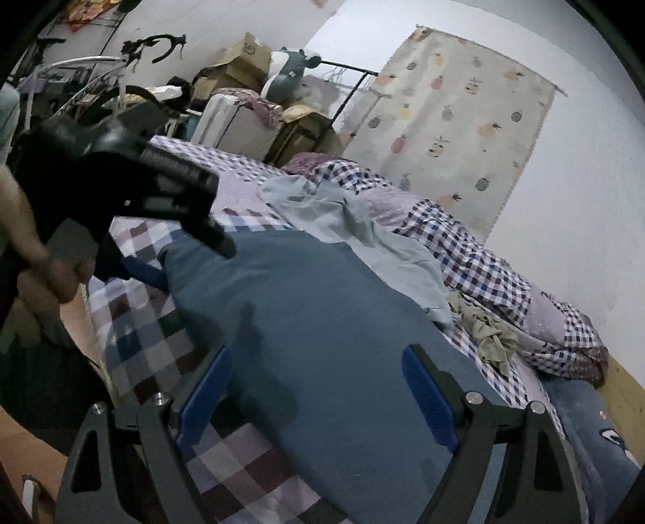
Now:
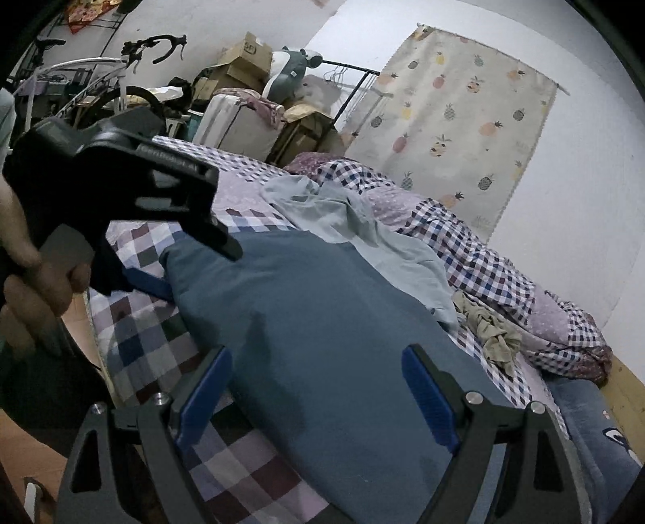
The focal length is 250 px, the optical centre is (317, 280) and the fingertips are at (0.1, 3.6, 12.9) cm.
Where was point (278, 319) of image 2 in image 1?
[275, 318]
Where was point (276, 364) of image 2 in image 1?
[274, 363]
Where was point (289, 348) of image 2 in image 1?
[286, 348]
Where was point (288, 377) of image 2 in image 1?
[287, 377]
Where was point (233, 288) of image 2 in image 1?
[229, 286]
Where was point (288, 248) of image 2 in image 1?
[284, 247]
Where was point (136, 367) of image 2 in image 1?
[134, 363]
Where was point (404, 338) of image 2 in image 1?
[403, 338]
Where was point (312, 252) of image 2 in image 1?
[308, 251]
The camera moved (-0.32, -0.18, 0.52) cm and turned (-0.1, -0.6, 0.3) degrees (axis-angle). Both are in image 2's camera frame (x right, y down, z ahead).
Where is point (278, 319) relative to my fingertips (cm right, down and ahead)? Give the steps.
Match in image 1: (275, 318)
Lens distortion: small
Without the rotation = (275, 318) rotated by (0.1, 0.6, -0.3) degrees = (278, 318)
Disparity in y = 318 − 319 = -1 px, too small to triangulate
Depth ≈ 21.5 cm
Right of the camera ≈ -3.5 cm
Down from the camera ≈ 3.5 cm
Offset = (right, down, depth) − fingertips = (-3.5, 3.5, 21.5) − (0.1, 3.6, 12.9) = (-3.6, -0.1, 8.6) cm
If I closed now, would that point be between the fingertips? no
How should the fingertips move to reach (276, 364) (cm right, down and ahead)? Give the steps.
Match in image 1: (274, 363)
Lens distortion: small
Without the rotation = (274, 363) rotated by (0.1, 0.6, -0.3) degrees = (277, 363)
Disparity in x = 277 − 276 = 1 px, too small to triangulate
Depth ≈ 18.1 cm
Right of the camera ≈ -3.1 cm
Down from the camera ≈ 6.4 cm
Offset = (right, down, depth) − fingertips = (-3.1, 6.4, 18.1) − (0.1, 3.6, 12.9) = (-3.2, 2.8, 5.2) cm
If I closed now, would that point be between the fingertips? no
